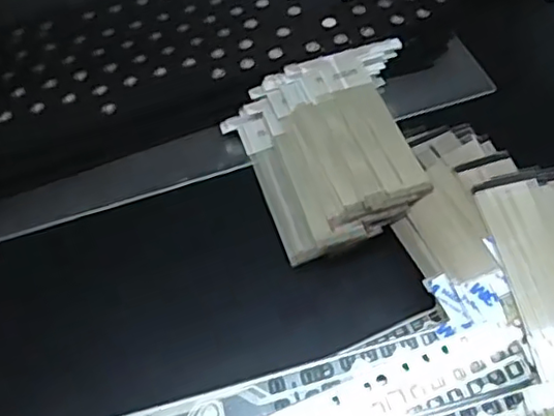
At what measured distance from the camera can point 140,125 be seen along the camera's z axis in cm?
39.9

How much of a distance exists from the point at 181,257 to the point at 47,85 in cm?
15.1

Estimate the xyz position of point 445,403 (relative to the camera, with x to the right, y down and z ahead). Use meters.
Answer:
(0.070, 0.081, 0.262)

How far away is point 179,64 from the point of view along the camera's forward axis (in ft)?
1.360

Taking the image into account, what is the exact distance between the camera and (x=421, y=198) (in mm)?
335

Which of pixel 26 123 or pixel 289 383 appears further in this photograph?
pixel 26 123

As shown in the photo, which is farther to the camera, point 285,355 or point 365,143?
point 365,143

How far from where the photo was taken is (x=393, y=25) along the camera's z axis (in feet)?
1.351

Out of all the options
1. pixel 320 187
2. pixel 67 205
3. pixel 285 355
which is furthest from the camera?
pixel 67 205

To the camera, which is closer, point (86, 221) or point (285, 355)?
point (285, 355)

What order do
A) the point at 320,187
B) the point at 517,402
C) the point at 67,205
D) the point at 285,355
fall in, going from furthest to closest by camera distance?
the point at 67,205 > the point at 320,187 > the point at 285,355 > the point at 517,402

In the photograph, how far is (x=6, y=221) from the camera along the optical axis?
0.371 m

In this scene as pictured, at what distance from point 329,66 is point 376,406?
0.210 meters

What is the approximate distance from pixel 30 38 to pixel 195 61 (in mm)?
122

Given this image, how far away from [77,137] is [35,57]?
0.081 m

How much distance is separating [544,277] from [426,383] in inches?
2.88

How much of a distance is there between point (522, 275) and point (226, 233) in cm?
16.1

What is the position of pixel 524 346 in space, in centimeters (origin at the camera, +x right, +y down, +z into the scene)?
(10.7, 6.0, 26.8)

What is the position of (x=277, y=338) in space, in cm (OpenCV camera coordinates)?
(0.1, 6.4, 31.9)

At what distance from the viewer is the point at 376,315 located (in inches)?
12.54

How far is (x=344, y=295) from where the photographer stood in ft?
1.084

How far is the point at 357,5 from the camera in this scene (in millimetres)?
428

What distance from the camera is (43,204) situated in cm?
38.1
